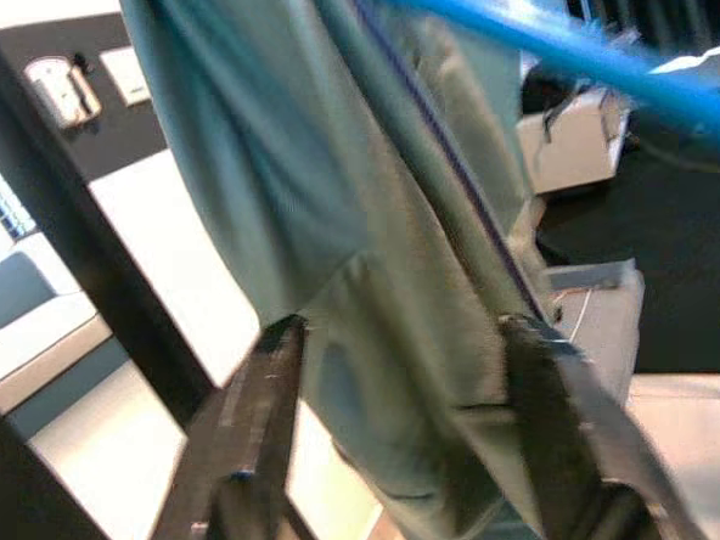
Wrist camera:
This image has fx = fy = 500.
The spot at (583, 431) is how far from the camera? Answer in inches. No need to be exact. 3 inches, roughly.
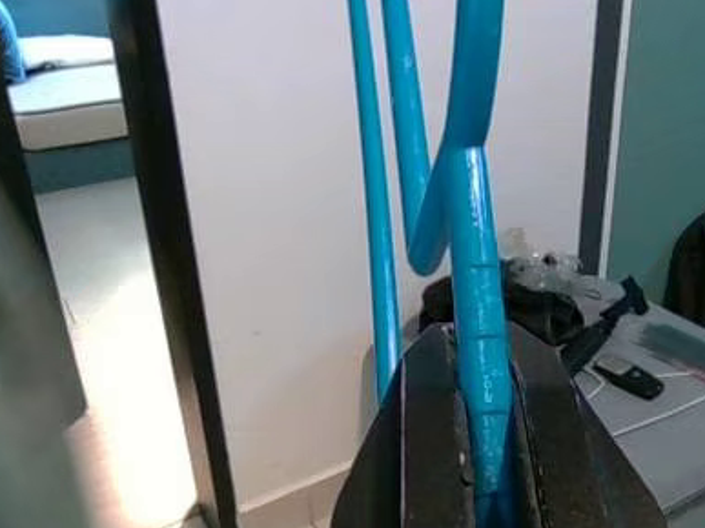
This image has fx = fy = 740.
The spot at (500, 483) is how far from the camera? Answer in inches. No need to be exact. 3 inches, roughly.
